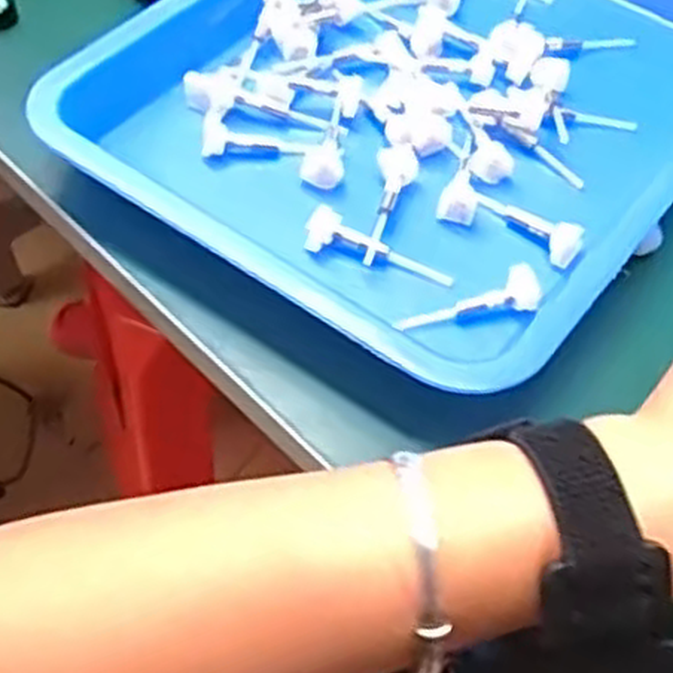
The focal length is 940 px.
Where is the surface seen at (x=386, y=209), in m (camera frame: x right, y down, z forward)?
(0.023, -0.056, 0.426)

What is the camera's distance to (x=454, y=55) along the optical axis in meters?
0.499

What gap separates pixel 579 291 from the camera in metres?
0.379

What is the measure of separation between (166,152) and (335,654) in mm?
288

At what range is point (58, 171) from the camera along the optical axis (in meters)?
0.459

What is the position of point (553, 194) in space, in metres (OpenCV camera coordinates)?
(0.104, -0.067, 0.446)

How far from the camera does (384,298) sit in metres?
0.404

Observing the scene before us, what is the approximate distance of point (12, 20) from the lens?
0.526m

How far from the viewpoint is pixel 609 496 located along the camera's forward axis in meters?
0.244

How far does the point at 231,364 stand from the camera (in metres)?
0.386

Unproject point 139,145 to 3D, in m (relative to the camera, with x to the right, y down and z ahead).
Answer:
(-0.092, -0.089, 0.458)

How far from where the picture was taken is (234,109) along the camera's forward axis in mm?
468

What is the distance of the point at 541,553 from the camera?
23.9 centimetres

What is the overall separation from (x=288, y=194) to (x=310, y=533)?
23.3cm

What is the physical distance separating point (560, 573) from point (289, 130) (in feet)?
0.957
